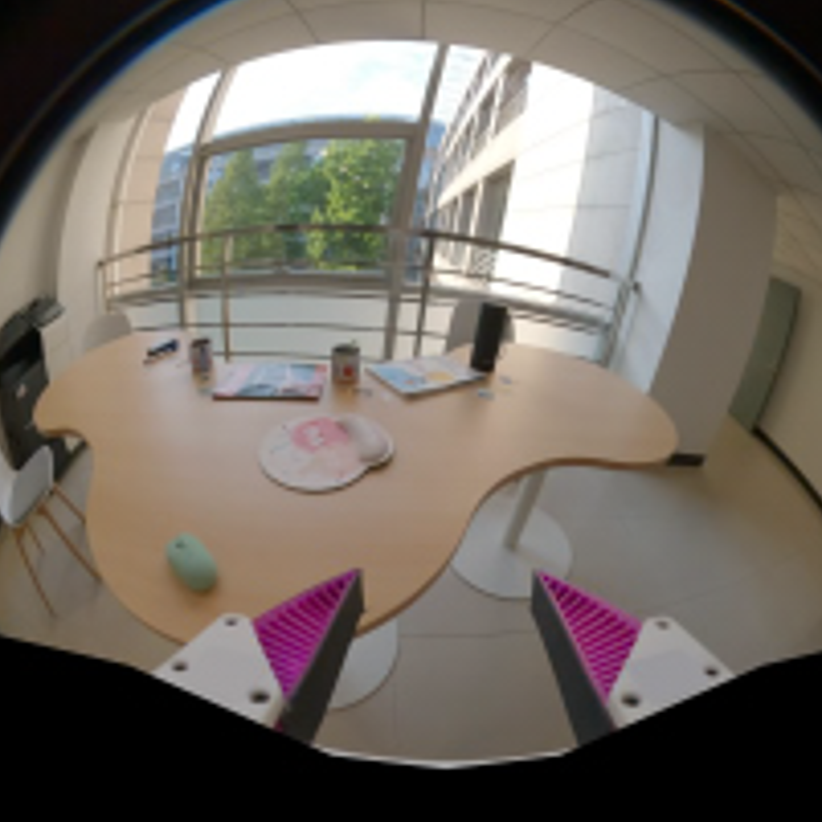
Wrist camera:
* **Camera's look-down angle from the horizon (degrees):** 28
